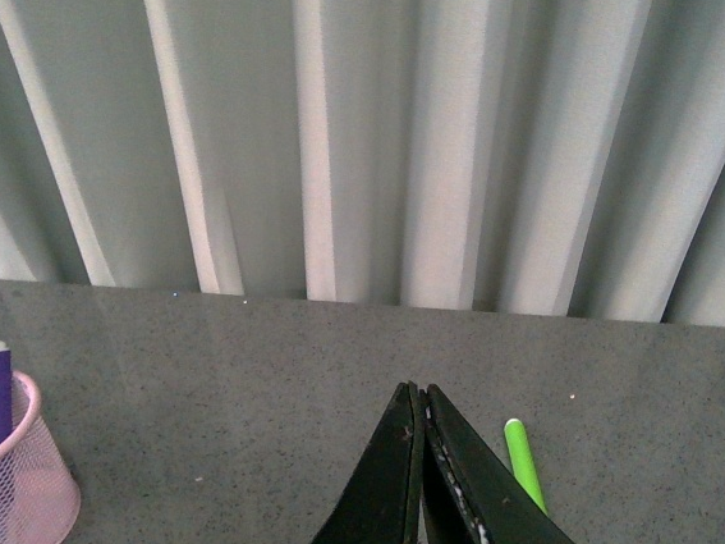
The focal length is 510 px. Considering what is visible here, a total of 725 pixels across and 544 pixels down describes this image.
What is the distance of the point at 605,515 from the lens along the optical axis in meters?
0.342

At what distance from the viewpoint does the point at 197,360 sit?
1.583 ft

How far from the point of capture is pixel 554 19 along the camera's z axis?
0.430 meters

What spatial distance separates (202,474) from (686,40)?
520mm

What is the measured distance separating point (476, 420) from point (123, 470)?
27.7 centimetres

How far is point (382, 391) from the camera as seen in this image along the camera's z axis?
449 millimetres

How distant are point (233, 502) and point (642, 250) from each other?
43.9 cm

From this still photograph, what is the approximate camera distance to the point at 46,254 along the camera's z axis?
0.598 m

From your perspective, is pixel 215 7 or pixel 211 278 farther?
pixel 211 278

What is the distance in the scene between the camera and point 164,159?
55.2 cm

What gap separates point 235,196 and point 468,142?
239mm

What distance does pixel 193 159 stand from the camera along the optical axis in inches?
18.93

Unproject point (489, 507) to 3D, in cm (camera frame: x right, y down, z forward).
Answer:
(1.6, 3.1, 6.5)

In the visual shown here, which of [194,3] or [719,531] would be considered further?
[194,3]

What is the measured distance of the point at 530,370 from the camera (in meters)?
0.476

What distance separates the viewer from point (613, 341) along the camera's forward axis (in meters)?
0.517

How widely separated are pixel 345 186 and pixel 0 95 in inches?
14.00

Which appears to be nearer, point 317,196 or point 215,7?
point 215,7

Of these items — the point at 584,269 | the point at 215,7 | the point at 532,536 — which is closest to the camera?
the point at 532,536

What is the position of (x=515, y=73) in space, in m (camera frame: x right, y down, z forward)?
(0.139, -0.179, 0.462)

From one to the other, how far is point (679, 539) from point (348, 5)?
1.501ft

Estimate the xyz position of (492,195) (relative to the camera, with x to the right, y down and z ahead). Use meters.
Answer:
(0.132, -0.078, 0.517)

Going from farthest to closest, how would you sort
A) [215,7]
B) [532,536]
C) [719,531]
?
[215,7]
[719,531]
[532,536]
